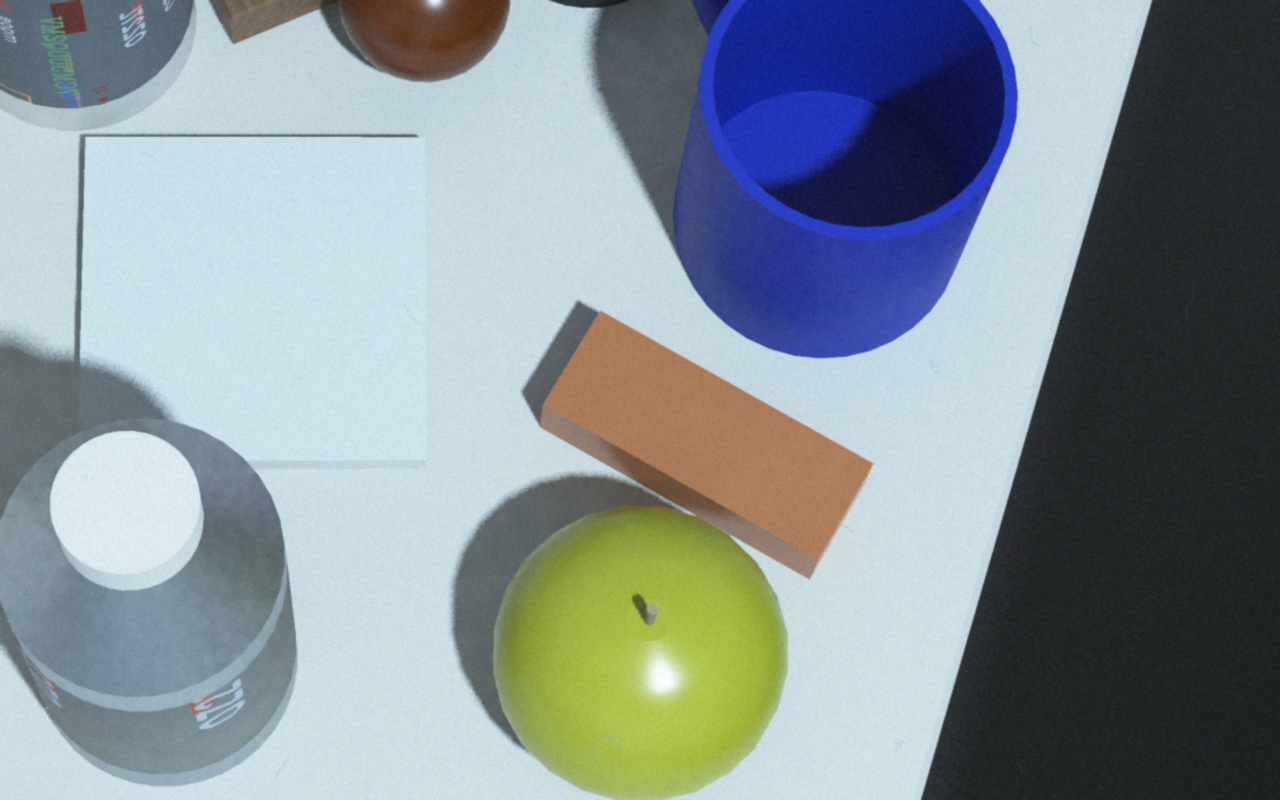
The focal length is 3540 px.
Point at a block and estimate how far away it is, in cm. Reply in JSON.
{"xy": [704, 444], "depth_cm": 84.9}
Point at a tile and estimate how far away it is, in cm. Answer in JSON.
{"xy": [259, 294], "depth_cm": 86.6}
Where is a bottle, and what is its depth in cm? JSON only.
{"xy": [151, 599], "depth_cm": 72.8}
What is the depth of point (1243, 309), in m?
1.759
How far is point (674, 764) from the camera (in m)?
0.797
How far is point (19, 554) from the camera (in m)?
0.742
